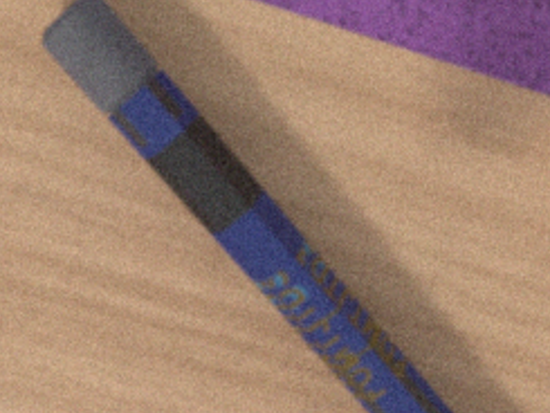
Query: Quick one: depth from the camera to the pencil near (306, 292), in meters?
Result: Its depth is about 0.122 m.
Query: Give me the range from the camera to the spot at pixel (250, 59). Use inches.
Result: Looks like 4.8 in.
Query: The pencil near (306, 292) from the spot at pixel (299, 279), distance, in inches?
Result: Just about 0.1 in.
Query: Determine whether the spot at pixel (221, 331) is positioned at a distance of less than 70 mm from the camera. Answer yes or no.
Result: no
